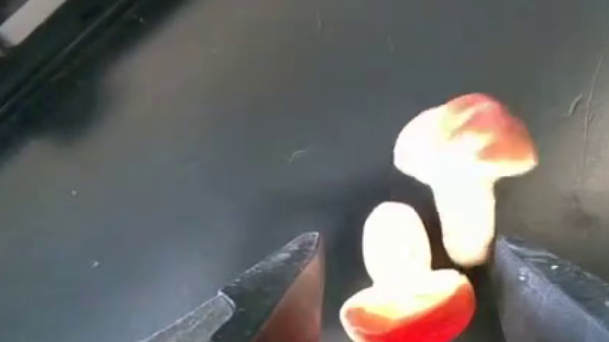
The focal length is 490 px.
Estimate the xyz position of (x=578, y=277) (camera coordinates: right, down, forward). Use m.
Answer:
(0.046, 0.018, 0.076)

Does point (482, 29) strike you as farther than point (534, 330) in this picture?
Yes

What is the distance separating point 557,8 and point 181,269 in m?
0.115

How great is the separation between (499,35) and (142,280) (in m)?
0.111

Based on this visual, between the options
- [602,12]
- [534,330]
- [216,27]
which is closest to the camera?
[534,330]

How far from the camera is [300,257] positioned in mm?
89

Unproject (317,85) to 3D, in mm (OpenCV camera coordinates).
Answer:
(4, -22, 124)

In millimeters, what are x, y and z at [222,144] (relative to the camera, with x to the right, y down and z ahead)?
(-21, -7, 130)

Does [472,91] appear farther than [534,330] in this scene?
Yes

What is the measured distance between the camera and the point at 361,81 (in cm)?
12.1

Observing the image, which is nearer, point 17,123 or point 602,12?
point 602,12

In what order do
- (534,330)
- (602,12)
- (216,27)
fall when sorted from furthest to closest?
(216,27) > (602,12) > (534,330)

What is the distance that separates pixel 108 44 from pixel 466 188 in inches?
4.09

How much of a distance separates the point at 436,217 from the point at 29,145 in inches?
4.43

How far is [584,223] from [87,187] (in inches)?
5.04

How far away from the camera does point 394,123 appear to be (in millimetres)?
118

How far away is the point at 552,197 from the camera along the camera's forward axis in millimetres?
108

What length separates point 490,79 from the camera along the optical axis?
0.370 feet

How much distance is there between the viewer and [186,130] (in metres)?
0.132

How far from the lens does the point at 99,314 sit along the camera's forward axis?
136 millimetres

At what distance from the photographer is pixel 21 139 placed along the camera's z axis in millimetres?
145

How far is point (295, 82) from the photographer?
125mm
